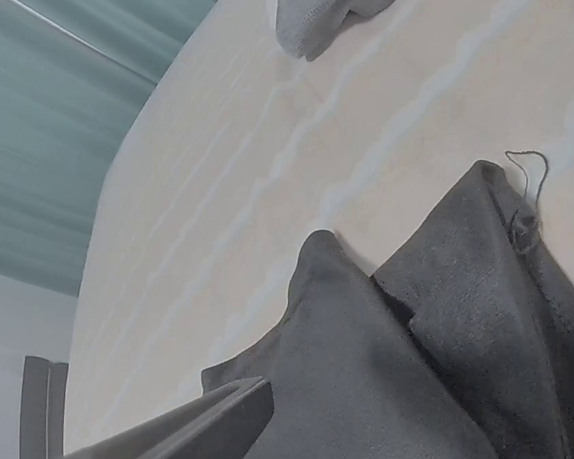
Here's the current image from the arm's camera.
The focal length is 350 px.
lens-to-point at column 513, row 5 distance: 130 mm
farther of the point at column 201, row 148 and the point at column 419, row 241: the point at column 201, row 148
more distant: the point at column 504, row 17 or the point at column 511, row 391: the point at column 504, row 17
the point at column 554, row 133 camera range: 100 mm
